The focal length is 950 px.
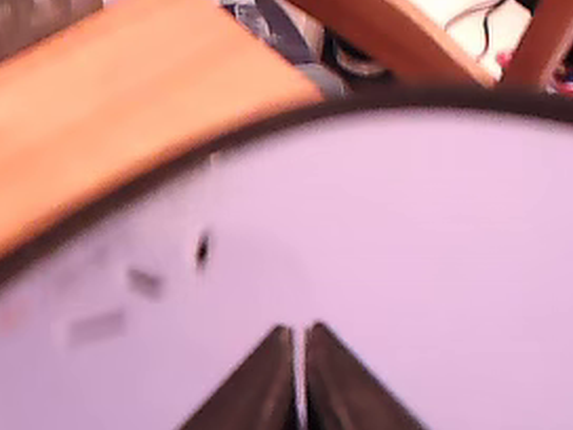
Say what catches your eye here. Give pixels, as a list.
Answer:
- lid (422, 264)

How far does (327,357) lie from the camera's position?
0.12 meters

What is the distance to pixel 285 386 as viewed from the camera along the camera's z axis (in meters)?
0.11

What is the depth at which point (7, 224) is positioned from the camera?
474mm

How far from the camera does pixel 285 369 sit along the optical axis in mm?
117

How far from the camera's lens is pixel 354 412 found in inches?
4.14

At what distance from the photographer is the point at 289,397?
4.44 inches
